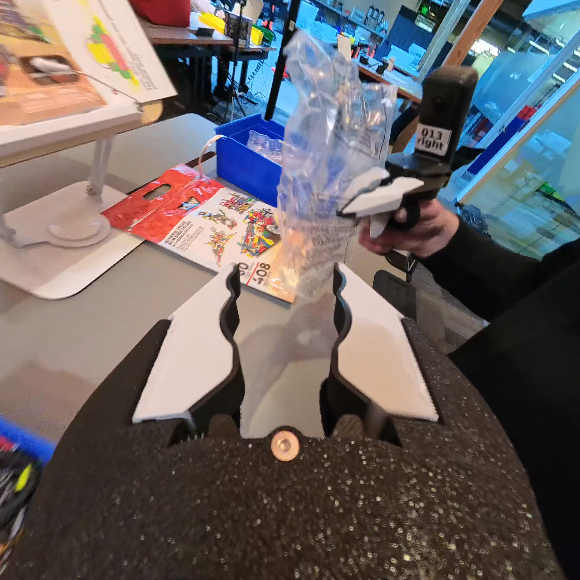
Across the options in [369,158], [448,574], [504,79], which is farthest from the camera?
[504,79]

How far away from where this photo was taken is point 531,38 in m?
4.197

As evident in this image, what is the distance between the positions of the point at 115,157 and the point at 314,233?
1.754 ft

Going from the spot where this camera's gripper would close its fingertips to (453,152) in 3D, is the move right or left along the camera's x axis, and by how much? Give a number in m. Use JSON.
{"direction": "right", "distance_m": 0.188}

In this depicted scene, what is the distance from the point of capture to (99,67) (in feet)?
0.969

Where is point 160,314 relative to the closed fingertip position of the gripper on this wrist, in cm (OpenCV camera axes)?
(-18.4, 5.0, 19.3)

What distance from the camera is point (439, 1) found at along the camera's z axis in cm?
494.6

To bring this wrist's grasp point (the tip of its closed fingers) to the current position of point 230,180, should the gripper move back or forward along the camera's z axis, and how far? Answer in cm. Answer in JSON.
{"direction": "forward", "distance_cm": 43.6}

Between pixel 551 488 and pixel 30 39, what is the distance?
25.74 inches

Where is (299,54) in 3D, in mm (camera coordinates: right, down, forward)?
(6, -148, 153)

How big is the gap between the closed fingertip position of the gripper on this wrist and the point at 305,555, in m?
0.127

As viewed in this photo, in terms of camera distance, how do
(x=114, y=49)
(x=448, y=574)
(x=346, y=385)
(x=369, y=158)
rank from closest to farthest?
(x=448, y=574), (x=346, y=385), (x=369, y=158), (x=114, y=49)

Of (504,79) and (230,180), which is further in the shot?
(504,79)

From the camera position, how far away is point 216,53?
227.1 cm

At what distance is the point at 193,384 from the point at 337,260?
0.705 ft

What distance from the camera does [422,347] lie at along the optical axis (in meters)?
0.079

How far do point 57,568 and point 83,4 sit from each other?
0.497 metres

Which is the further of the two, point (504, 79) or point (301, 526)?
point (504, 79)

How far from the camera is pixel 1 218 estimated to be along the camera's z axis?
0.286m

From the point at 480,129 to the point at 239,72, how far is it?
4.541 metres

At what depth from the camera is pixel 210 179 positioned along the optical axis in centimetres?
56.4

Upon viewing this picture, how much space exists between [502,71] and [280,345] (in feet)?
23.672

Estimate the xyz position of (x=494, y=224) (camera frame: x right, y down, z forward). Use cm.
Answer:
(314.5, -101.0, 373.9)

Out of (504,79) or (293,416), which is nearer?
(293,416)

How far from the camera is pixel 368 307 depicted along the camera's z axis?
3.80 inches

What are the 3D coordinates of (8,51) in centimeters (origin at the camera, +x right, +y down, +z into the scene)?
(-26.5, -22.5, 22.9)

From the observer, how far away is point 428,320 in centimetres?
198.6
